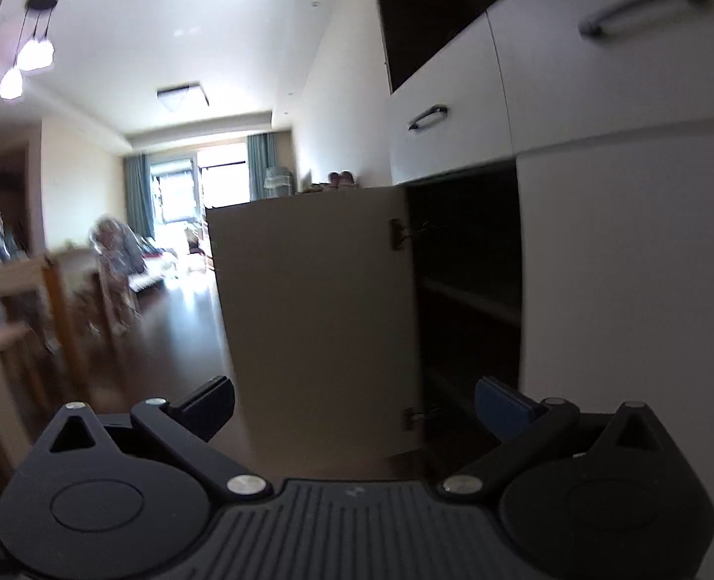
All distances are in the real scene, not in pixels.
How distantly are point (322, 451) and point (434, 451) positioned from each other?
24.8 centimetres

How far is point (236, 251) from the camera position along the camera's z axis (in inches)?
24.21

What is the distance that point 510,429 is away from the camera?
9.4 cm

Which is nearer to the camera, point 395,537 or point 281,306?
point 395,537

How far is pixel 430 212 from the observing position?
651 mm

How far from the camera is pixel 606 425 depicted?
72 millimetres

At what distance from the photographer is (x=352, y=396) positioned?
70.5 centimetres

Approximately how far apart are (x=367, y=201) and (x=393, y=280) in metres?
0.150

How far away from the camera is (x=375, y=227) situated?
25.33 inches

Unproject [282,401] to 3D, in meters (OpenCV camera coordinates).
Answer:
(-0.145, 0.216, 0.683)

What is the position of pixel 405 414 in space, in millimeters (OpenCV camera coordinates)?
(102, 260, 736)

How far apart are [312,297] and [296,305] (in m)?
0.031

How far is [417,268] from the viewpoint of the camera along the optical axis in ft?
2.229

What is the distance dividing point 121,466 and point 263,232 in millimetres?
587

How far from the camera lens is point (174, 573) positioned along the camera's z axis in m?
0.035

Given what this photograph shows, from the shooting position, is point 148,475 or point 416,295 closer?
point 148,475

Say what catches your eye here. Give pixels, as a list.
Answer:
- cabinet [611, 293]

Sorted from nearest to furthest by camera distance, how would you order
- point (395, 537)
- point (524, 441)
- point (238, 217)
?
point (395, 537), point (524, 441), point (238, 217)
